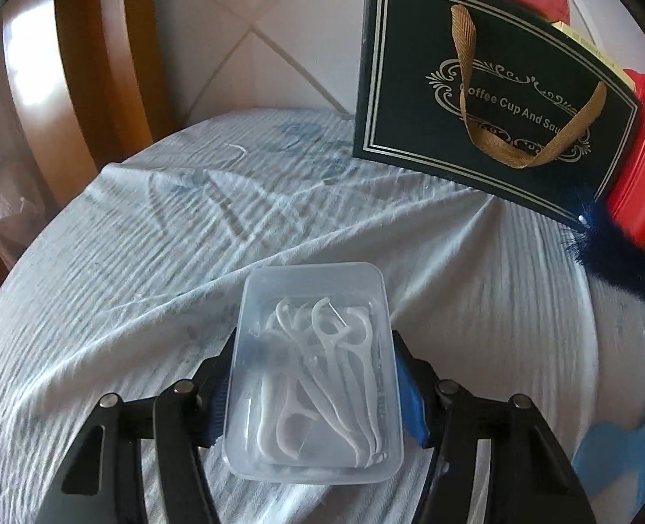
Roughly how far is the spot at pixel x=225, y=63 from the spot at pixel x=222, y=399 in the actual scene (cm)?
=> around 39.0 centimetres
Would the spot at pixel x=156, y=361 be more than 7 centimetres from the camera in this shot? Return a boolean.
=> true
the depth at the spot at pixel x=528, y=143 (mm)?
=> around 152 millimetres
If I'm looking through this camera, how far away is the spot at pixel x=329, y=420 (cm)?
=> around 9.5 centimetres
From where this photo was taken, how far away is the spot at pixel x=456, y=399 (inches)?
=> around 2.7 inches
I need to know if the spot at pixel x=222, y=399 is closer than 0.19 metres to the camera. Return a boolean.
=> true
